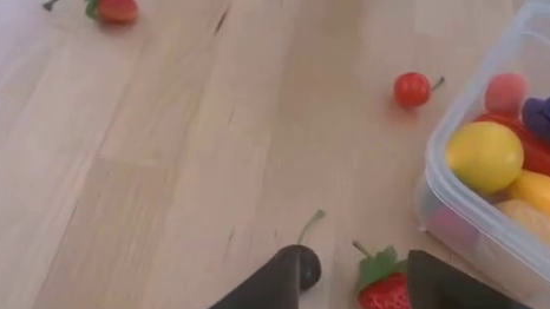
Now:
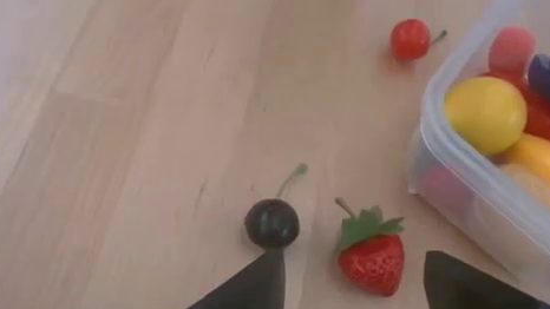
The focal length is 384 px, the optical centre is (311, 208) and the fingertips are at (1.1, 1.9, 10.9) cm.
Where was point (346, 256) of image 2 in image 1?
[365, 295]
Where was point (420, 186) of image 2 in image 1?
[429, 224]
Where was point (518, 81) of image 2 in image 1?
[514, 122]
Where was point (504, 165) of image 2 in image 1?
[506, 202]
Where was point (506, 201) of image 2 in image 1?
[507, 237]
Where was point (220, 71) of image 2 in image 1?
[241, 128]
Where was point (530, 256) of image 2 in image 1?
[536, 284]
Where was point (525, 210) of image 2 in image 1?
[526, 246]
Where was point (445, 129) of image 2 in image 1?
[447, 175]
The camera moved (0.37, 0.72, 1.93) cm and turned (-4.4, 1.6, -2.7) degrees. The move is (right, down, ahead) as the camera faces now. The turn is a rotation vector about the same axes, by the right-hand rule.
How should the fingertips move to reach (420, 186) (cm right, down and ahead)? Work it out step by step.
Same point in image 1: (429, 224)
Lens distortion: small
Corrected for the turn = (429, 224) rotated by (4.4, -1.6, 2.7) degrees = (417, 200)
Disparity in y = 200 - 186 = 14 px
Pixels from centre = 200 - 208 = -8 px
Depth = (focal length · move down - pixels from centre · move ahead) / disparity = (384 · 0.72 - (-8) · 1.93) / 14 = (276.48 - (-15.44)) / 14 = 291.92 / 14 = 20.9 cm
Right of the camera = (x - centre x) · depth / focal length = (420 - 311) · 20.9 / 384 = 5.9 cm
Down from the camera = (y - centre y) · depth / focal length = (186 - 208) · 20.9 / 384 = -1.2 cm
From the fingertips = (right, down, depth) - fingertips = (5.9, -1.2, 20.9) - (1.1, 1.9, 10.9) = (4.8, -3.1, 10.0) cm
Between the fingers? no
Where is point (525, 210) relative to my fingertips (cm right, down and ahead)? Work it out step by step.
Same point in image 1: (526, 246)
Lens distortion: small
Corrected for the turn = (526, 246) rotated by (4.4, -1.6, 2.7) degrees = (510, 226)
Disparity in y = 226 - 210 = 16 px
Pixels from centre = 226 - 208 = 18 px
Depth = (focal length · move down - pixels from centre · move ahead) / disparity = (384 · 0.72 - 18 · 1.93) / 16 = (276.48 - 34.74) / 16 = 241.74 / 16 = 15.1 cm
Right of the camera = (x - centre x) · depth / focal length = (525 - 311) · 15.1 / 384 = 8.4 cm
Down from the camera = (y - centre y) · depth / focal length = (210 - 208) · 15.1 / 384 = 0.1 cm
From the fingertips = (right, down, depth) - fingertips = (8.4, 0.1, 15.1) - (1.1, 1.9, 10.9) = (7.3, -1.8, 4.2) cm
Between the fingers? no
